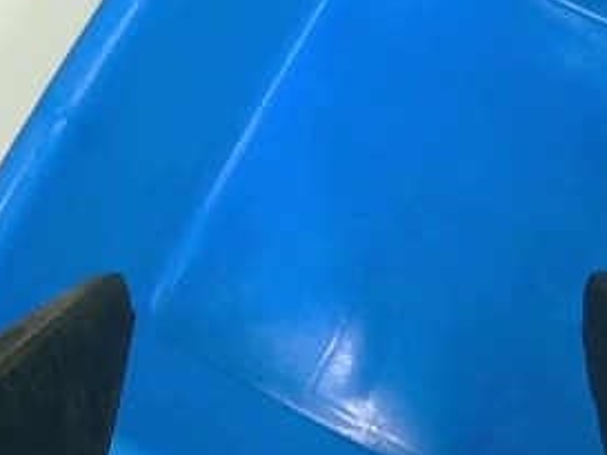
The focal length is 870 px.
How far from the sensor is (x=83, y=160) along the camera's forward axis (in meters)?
0.321

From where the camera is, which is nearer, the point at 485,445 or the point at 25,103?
the point at 485,445

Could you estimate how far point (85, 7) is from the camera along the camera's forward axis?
17.60 inches

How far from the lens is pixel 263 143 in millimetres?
422

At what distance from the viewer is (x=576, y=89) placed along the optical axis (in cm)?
40.5

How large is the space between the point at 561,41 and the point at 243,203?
0.173m

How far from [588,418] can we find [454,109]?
0.155m

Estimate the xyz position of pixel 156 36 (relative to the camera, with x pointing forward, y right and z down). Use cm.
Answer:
(32.4, -5.4, -7.2)

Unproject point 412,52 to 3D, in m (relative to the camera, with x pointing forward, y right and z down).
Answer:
(0.418, 0.054, -0.086)

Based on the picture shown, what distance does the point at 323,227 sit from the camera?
41.2cm

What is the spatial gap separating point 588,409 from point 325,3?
230 mm

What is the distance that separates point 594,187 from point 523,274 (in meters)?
0.053

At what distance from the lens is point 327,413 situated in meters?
0.401

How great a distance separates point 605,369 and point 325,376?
0.910ft

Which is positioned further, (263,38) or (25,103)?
(25,103)

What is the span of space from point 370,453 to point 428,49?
0.632 ft

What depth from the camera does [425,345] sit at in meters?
0.398

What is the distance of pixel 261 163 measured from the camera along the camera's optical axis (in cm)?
42.0

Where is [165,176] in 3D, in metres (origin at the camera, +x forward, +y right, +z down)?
(0.385, -0.060, -0.023)

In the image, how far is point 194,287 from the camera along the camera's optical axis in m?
0.417
